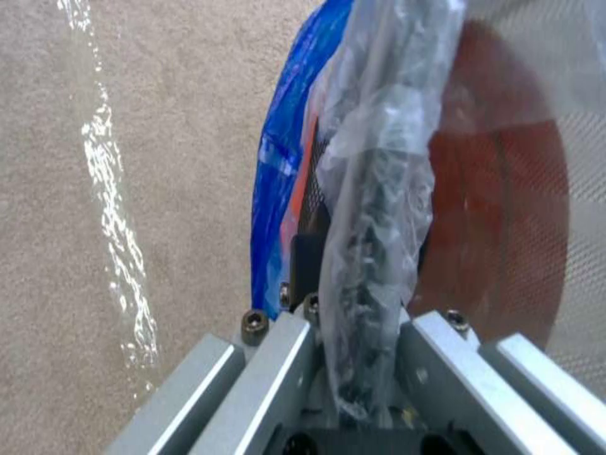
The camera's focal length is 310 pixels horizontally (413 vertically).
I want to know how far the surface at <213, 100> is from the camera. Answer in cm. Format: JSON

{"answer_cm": 45.2}

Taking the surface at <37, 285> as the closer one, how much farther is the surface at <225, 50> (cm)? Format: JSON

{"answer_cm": 11.9}

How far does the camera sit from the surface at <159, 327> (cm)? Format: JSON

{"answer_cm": 38.8}

